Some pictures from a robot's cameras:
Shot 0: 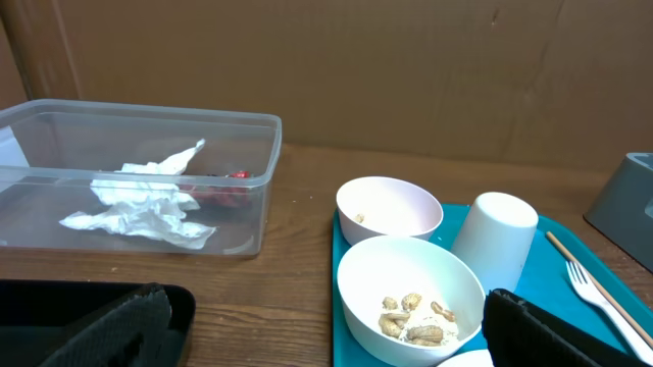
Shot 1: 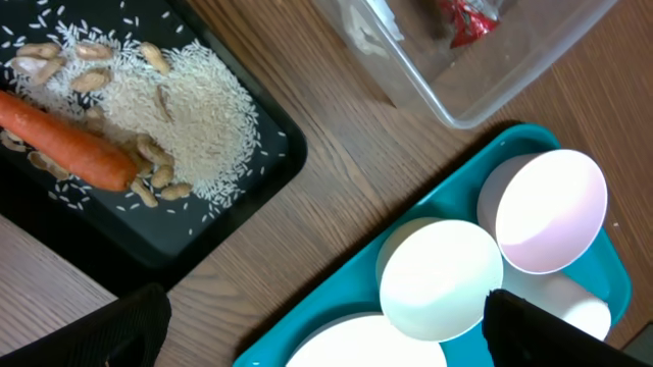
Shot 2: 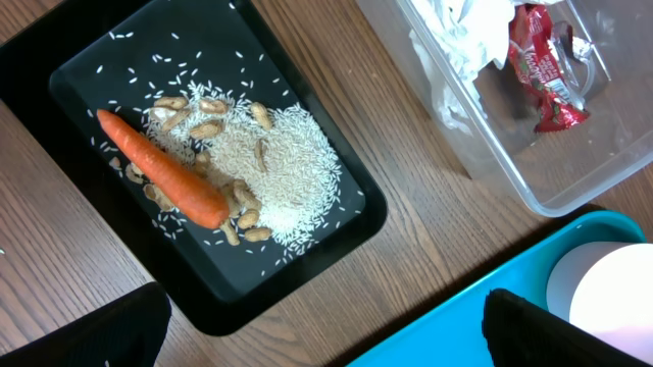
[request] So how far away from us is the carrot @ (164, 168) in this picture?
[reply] Roughly 26.4 cm.
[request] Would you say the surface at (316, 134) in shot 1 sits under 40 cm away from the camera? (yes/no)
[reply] Yes.
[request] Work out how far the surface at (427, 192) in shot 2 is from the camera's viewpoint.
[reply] Roughly 30.9 cm.
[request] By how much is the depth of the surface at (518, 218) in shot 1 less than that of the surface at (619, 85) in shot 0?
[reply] 22.4 cm.
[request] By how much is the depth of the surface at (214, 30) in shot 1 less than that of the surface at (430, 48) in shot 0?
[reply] 27.9 cm.
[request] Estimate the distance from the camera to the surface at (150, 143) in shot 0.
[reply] Roughly 44.4 cm.
